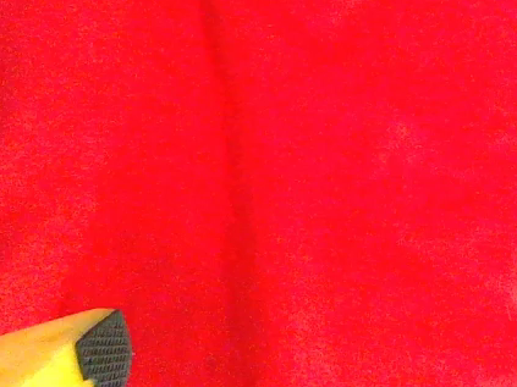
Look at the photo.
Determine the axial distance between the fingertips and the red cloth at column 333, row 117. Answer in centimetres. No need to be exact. 12cm.
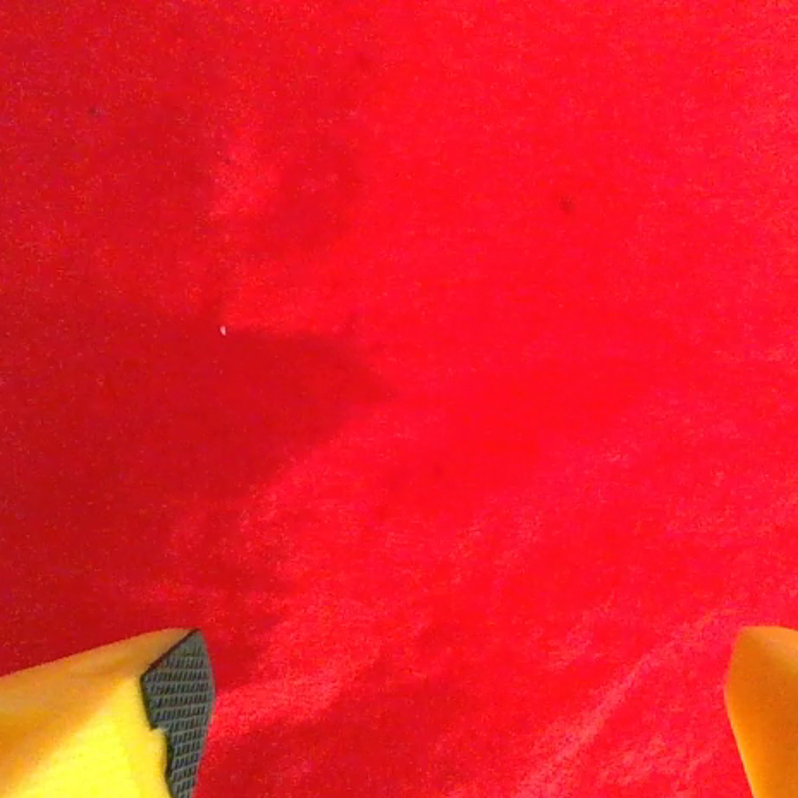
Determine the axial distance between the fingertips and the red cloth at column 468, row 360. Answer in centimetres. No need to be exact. 8cm.
